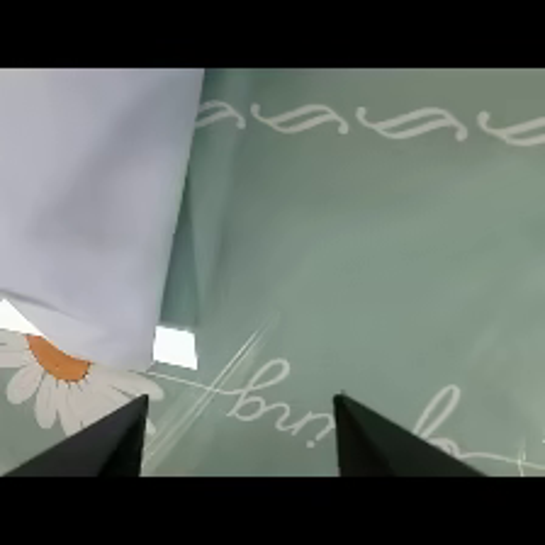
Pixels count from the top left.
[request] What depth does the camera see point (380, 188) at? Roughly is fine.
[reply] About 18 cm.
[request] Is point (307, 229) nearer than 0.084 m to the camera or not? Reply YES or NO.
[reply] NO
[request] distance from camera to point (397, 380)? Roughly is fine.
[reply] Point (397, 380) sits about 20 cm away.
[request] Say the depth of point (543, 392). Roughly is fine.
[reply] That's 18 cm.
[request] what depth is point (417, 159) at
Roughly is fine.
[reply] It's about 17 cm away.
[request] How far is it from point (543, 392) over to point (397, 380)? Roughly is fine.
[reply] Looks like 5 cm.
